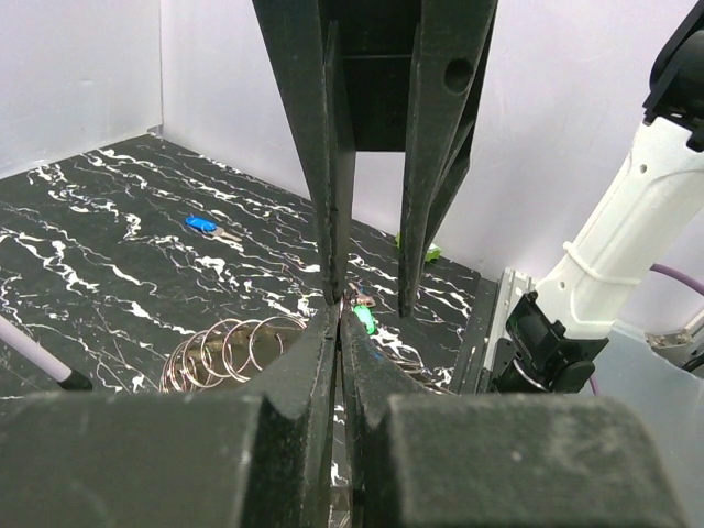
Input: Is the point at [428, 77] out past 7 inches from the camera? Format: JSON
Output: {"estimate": false}
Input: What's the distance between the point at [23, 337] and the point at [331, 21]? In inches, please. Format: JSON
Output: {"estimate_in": 14.6}
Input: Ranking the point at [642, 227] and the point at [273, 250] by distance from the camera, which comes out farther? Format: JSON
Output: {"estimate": "point at [273, 250]"}
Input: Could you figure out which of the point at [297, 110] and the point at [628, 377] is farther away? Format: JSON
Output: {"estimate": "point at [628, 377]"}
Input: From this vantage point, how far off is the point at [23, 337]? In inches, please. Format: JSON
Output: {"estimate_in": 14.0}
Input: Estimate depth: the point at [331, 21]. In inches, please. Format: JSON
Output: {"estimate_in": 5.2}
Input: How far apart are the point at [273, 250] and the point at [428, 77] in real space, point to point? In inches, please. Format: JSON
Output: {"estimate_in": 21.2}
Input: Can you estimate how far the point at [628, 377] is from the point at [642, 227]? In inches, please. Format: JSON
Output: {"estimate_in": 14.3}
